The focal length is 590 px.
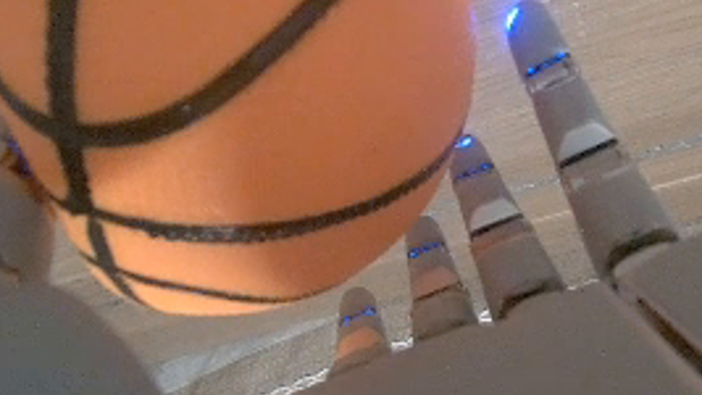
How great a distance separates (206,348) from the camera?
0.712 m

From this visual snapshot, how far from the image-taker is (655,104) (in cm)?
34.0

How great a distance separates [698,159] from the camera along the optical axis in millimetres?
439

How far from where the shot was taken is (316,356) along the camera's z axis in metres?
0.717

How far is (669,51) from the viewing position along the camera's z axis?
288 millimetres

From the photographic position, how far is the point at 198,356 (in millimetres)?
730

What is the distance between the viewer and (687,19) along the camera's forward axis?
10.41 inches
